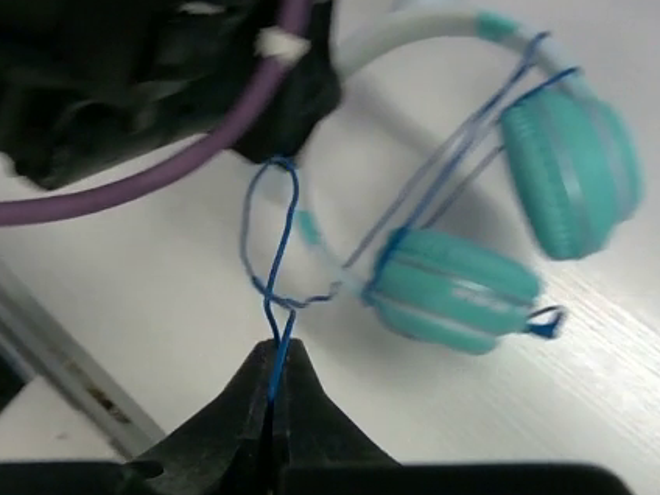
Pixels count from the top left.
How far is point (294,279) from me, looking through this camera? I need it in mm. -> 445 millimetres
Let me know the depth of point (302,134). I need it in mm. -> 330 millimetres
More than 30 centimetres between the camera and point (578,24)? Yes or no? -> yes
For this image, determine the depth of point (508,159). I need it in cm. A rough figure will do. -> 32 centimetres
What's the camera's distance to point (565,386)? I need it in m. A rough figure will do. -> 0.41 metres
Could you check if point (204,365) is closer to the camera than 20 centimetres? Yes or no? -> no
